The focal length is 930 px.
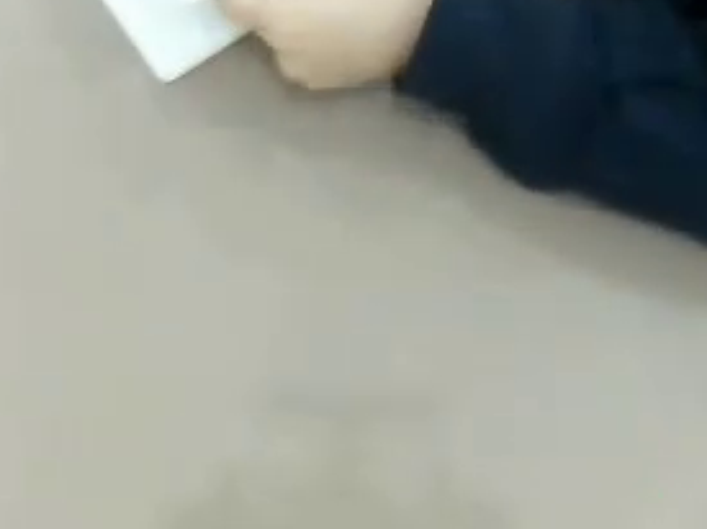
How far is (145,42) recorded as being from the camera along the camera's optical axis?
0.50m

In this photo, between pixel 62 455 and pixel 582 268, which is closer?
pixel 62 455

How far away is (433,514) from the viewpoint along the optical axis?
1.465 feet

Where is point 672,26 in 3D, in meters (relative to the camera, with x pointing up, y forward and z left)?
(0.121, 0.440, -0.157)

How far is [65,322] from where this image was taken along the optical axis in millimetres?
460

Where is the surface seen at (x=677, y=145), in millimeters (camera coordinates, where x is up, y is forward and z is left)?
(58, 422, -151)

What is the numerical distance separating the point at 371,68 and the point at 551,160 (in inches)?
3.87

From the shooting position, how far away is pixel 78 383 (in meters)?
0.45

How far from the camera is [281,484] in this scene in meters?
0.45

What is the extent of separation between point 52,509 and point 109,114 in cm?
20.7

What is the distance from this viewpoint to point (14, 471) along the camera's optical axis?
441 mm

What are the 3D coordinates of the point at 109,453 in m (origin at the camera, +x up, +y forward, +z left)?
(-0.091, 0.446, 0.121)

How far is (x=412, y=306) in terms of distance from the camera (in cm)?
47.0

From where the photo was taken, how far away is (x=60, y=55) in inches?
19.43

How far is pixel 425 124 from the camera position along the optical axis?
0.49 metres

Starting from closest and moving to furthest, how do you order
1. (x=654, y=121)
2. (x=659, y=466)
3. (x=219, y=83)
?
(x=654, y=121), (x=659, y=466), (x=219, y=83)

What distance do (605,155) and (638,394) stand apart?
0.13 metres

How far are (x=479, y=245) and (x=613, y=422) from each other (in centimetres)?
11.4

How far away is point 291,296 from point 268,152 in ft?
0.25

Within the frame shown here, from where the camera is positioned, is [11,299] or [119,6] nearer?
[11,299]

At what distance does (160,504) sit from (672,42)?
33.8cm

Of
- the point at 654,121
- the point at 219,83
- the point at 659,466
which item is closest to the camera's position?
the point at 654,121

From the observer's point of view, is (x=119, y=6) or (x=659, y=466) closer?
(x=659, y=466)
